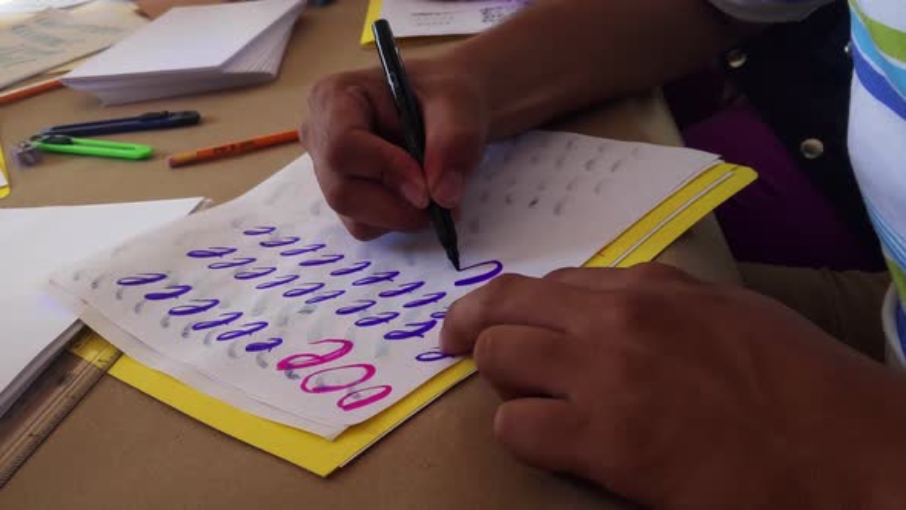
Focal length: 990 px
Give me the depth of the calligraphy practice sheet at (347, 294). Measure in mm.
The calligraphy practice sheet at (347, 294) is at a depth of 429 millimeters.
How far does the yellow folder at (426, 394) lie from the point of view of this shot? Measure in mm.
Seen from the camera, the yellow folder at (426, 394) lies at a depth of 379 millimeters.
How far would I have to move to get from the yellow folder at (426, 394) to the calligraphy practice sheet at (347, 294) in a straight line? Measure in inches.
The 3D distance between the yellow folder at (426, 394) and the calligraphy practice sheet at (347, 294) comes to 2.8 inches.
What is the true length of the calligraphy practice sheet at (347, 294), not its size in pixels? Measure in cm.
Based on the photo, the length of the calligraphy practice sheet at (347, 294) is estimated at 27.8 centimeters.
